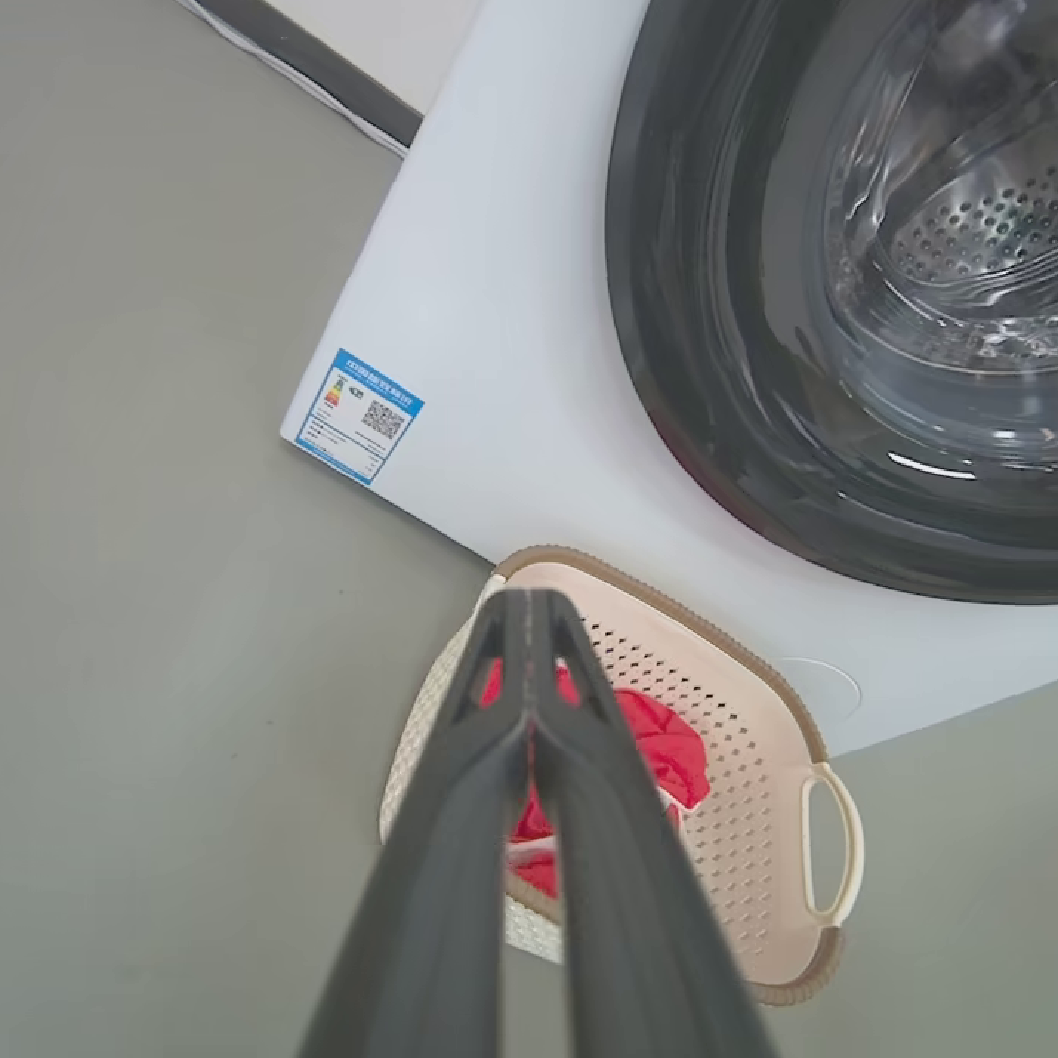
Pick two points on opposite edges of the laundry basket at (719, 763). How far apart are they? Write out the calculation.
Actual span ≈ 29.6 cm
Opposite edges: (576, 552), (841, 942)
Apparent span = √((841 − 576)² + (942 − 552)²) = 472 px
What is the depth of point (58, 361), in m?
0.51
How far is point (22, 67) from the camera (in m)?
0.63
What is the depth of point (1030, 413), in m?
0.44
